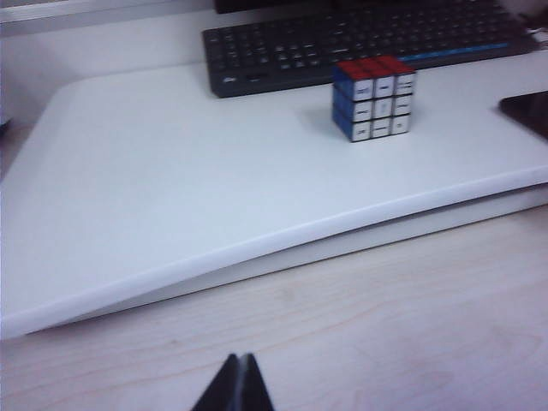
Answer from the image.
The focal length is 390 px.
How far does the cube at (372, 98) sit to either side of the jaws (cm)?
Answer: right: 9 cm
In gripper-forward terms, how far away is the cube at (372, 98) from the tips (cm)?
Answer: 27 cm
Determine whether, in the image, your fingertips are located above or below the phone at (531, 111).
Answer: below
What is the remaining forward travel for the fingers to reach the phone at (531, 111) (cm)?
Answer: 29 cm
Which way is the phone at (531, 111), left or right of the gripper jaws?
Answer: right
